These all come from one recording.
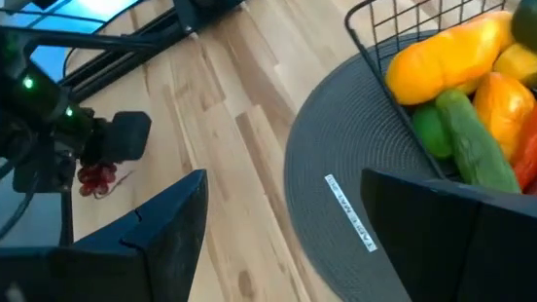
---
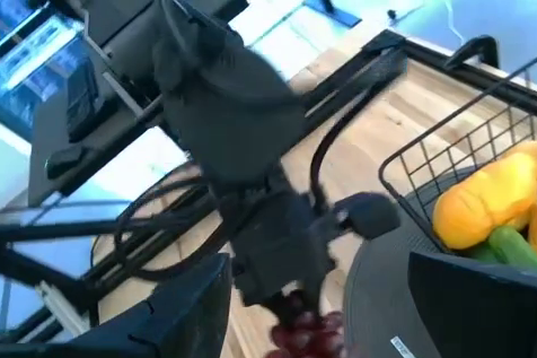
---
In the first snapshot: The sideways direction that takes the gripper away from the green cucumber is left.
